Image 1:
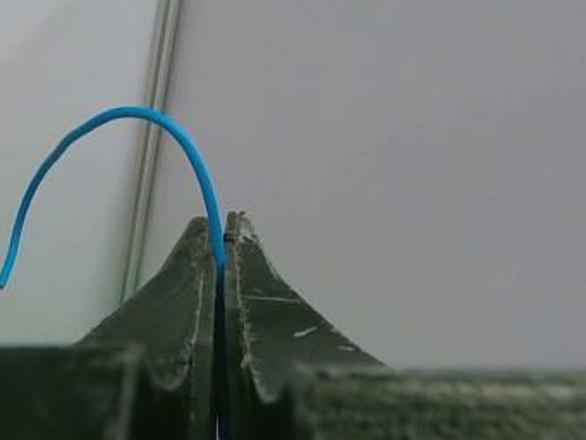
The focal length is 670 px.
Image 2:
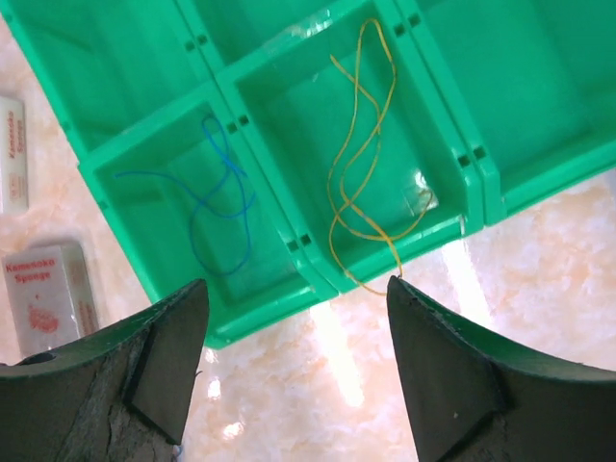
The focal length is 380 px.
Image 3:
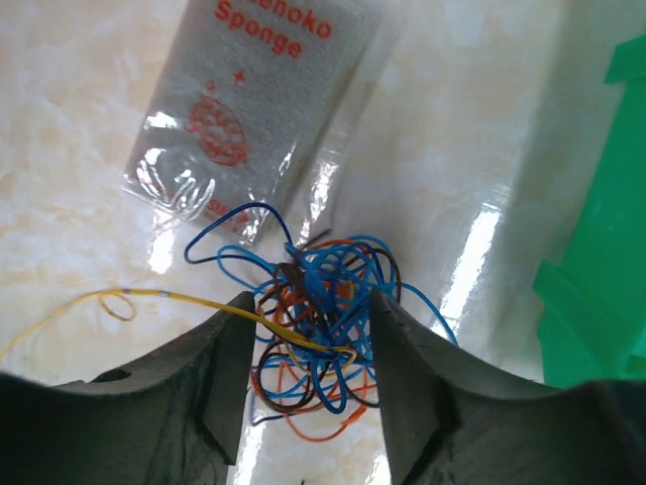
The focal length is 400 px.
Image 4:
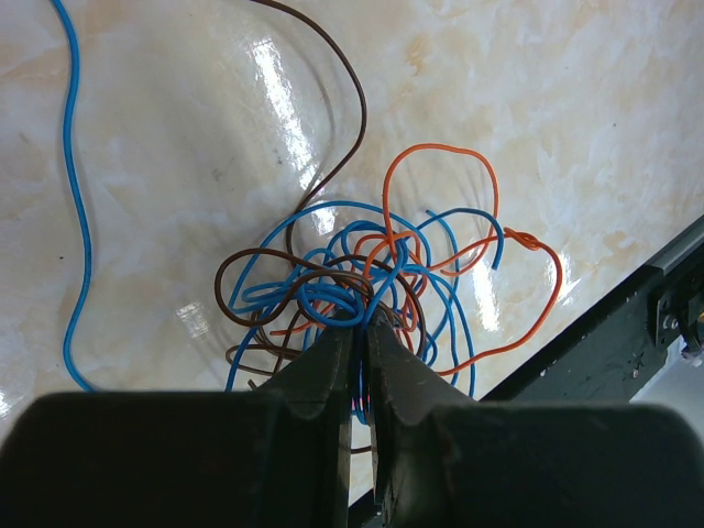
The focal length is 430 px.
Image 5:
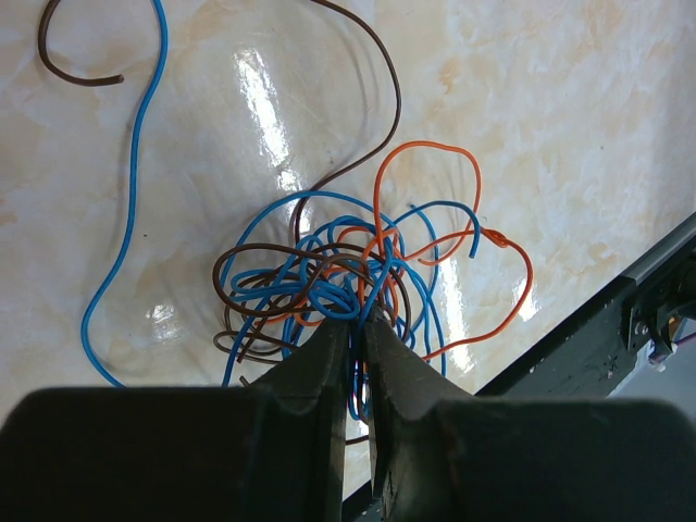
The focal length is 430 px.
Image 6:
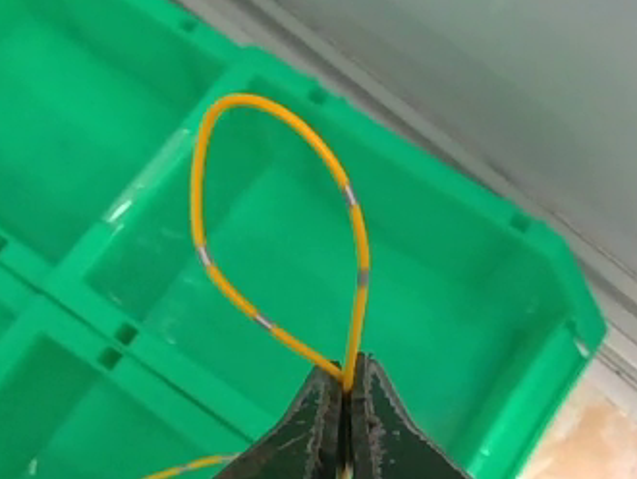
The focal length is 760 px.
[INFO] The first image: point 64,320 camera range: 109 centimetres
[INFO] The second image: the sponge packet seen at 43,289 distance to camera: 35 centimetres
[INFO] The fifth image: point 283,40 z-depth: 15 centimetres
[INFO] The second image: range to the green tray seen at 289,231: 25 centimetres
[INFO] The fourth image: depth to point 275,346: 18 centimetres
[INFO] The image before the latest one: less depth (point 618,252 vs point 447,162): point 447,162
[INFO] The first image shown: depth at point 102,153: 103 centimetres
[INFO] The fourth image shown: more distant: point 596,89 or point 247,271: point 596,89
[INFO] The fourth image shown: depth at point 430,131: 19 centimetres
